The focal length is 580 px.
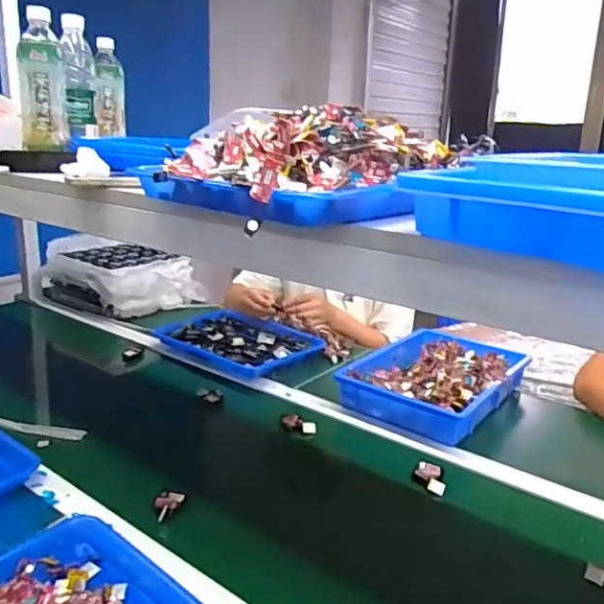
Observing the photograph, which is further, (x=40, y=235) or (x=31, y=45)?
(x=40, y=235)

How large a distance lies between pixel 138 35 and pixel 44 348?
0.95m

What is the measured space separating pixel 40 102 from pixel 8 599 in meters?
0.59

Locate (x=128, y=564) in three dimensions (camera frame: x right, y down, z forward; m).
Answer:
(-0.196, 0.296, 0.667)

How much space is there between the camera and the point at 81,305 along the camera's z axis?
1.42 m

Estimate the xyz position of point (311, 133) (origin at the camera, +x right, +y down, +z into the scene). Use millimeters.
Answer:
(7, -138, 468)

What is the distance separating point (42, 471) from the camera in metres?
0.80

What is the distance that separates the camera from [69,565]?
63.7 centimetres

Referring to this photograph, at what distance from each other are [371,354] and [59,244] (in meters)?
0.87

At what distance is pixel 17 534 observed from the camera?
0.74 meters

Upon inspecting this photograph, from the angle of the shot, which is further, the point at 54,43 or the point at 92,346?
the point at 92,346

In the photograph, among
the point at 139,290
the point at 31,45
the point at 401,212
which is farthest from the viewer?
the point at 139,290

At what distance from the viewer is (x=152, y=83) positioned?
1.80 m

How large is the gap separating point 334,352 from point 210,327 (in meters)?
0.27

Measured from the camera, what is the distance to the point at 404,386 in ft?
3.29

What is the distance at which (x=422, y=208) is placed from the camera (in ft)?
1.28

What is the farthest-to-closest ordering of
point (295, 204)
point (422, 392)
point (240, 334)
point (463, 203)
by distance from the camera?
1. point (240, 334)
2. point (422, 392)
3. point (295, 204)
4. point (463, 203)

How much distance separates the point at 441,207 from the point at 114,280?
1110 millimetres

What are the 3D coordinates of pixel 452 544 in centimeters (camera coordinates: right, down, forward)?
(19.8, 31.9, 78.4)

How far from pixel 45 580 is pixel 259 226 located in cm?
47.1

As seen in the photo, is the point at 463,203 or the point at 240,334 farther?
the point at 240,334

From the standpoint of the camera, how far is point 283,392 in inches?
41.79

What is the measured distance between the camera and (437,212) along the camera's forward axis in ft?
1.25
